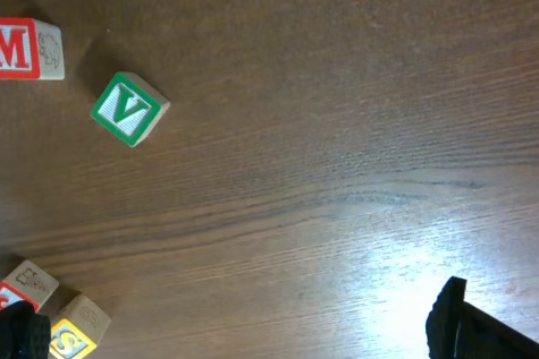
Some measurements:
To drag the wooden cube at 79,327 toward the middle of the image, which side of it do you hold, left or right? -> right
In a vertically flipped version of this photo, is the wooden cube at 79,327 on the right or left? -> left
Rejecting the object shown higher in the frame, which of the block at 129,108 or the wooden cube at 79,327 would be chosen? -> the wooden cube
